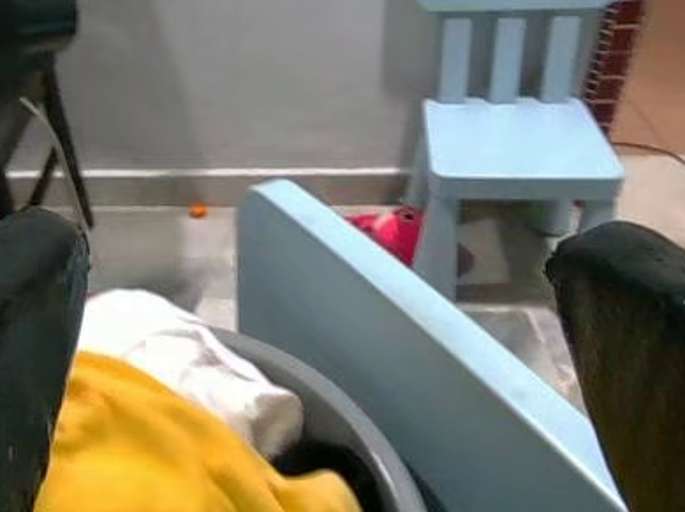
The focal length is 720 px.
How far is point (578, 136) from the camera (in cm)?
119.5
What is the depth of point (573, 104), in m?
1.285
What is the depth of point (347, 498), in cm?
31.2
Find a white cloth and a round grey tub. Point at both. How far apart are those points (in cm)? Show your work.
White cloth: pixel (136, 328), depth ≈ 40.5 cm
Round grey tub: pixel (335, 419), depth ≈ 41.3 cm
Difference in the image plane ≈ 12.6 cm
Depth difference = 41.3 - 40.5 = 0.8 cm
Straight-line distance = sqrt(difference in the image plane^2 + depth difference^2) = sqrt(12.6^2 + 0.8^2) = 12.6 cm
